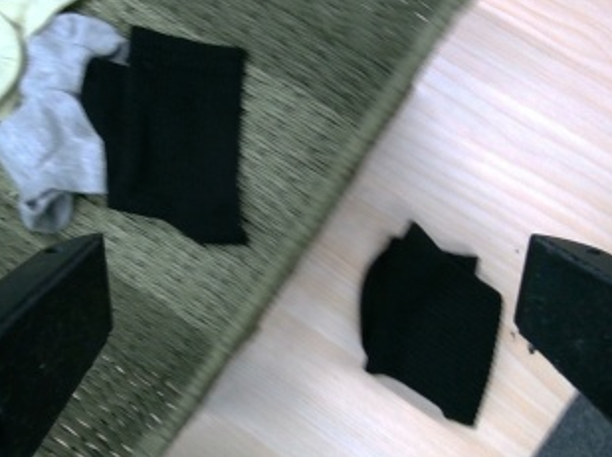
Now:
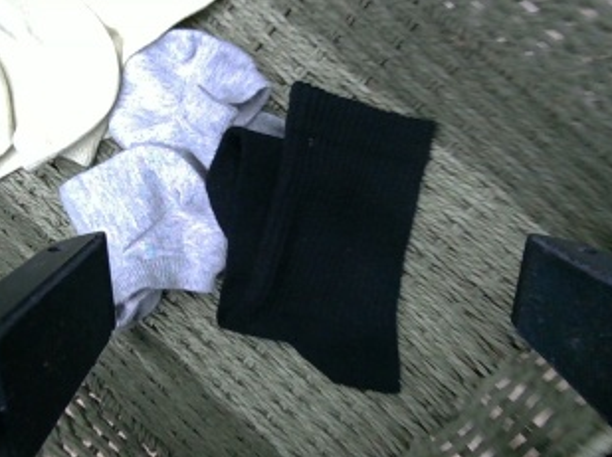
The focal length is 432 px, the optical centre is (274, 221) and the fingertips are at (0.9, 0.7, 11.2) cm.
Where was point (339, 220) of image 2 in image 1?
[181, 120]
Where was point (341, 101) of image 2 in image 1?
[168, 38]
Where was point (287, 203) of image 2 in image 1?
[136, 107]
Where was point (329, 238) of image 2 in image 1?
[176, 134]
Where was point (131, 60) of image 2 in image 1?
[30, 41]
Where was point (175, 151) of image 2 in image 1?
[62, 91]
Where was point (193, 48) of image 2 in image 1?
[72, 26]
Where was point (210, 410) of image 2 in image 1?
[122, 290]
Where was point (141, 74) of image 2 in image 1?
[37, 48]
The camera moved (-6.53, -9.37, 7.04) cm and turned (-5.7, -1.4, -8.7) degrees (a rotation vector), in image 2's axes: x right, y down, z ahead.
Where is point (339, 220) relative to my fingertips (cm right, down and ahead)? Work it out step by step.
Match in image 1: (181, 120)
Lens distortion: small
Without the rotation = (181, 120) rotated by (5.7, 1.4, 8.7) degrees = (209, 62)
Parallax in y = 62 − 220 = -158 px
Pixels from centre = 62 − 221 = -159 px
Depth = (focal length × move down − pixels from centre × move ahead) / parallax = (432 × (-9.37) − (-159) × 7.04) / (-158) = (-4047.84 − (-1119.36)) / (-158) = -2928.48 / (-158) = 18.5 cm
Right of the camera = (x − centre x) × depth / focal length = (339 − 274) × 18.5 / 432 = 2.8 cm
Down from the camera = (y − centre y) × depth / focal length = (220 − 221) × 18.5 / 432 = 0.0 cm
From the fingertips = (right, down, depth) − fingertips = (2.8, 0.0, 18.5) − (0.9, 0.7, 11.2) = (1.9, -0.7, 7.3) cm
Between the fingers? no
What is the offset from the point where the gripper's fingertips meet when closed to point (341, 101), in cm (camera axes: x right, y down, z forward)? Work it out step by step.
Match in image 1: (168, 38)
Lens distortion: small
Without the rotation = (168, 38) rotated by (5.7, 1.4, 8.7) degrees = (207, -28)
Parallax in x = 207 − 341 = -134 px
Pixels from centre = 207 − 274 = -67 px
Depth = (focal length × move right − pixels from centre × move ahead) / parallax = (432 × (-6.53) − (-67) × 7.04) / (-134) = (-2820.96 − (-471.68)) / (-134) = -2349.28 / (-134) = 17.5 cm
Right of the camera = (x − centre x) × depth / focal length = (341 − 274) × 17.5 / 432 = 2.7 cm
Down from the camera = (y − centre y) × depth / focal length = (101 − 221) × 17.5 / 432 = -4.9 cm
From the fingertips = (right, down, depth) − fingertips = (2.7, -4.9, 17.5) − (0.9, 0.7, 11.2) = (1.8, -5.6, 6.3) cm
Between the fingers? no
